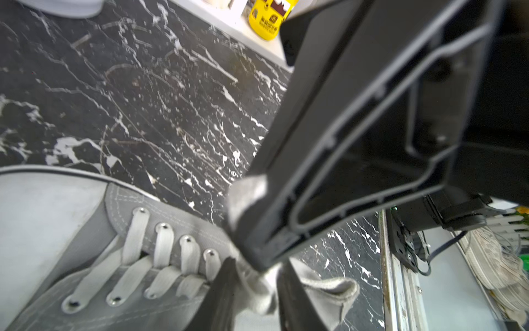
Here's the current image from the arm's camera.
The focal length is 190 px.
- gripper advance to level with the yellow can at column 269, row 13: 39 centimetres
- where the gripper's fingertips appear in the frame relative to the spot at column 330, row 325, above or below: above
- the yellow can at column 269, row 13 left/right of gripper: right
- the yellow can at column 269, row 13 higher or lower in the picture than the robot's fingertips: higher
